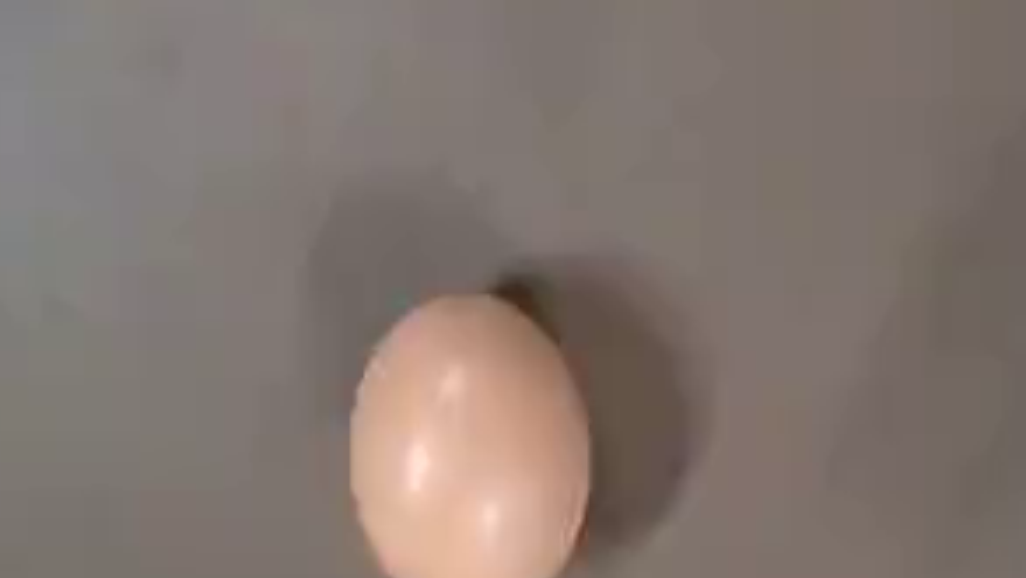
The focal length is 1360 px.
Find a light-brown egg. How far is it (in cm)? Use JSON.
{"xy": [470, 436], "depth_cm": 22.3}
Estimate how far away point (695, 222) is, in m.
0.250
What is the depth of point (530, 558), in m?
0.226
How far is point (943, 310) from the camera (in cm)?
24.8
